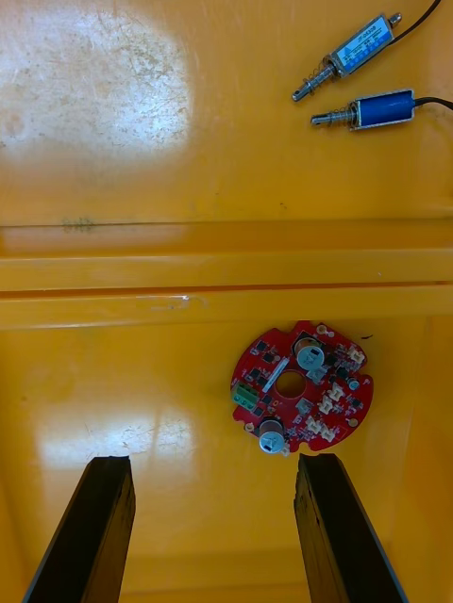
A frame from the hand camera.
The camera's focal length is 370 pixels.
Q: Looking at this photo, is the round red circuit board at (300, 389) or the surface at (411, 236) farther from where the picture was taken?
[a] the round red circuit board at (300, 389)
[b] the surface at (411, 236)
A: a
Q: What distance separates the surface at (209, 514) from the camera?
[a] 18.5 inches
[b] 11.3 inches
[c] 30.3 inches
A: b
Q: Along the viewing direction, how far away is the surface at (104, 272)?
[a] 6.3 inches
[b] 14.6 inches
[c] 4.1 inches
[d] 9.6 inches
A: a
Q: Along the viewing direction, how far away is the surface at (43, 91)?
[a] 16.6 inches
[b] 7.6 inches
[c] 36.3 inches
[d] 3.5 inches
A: b
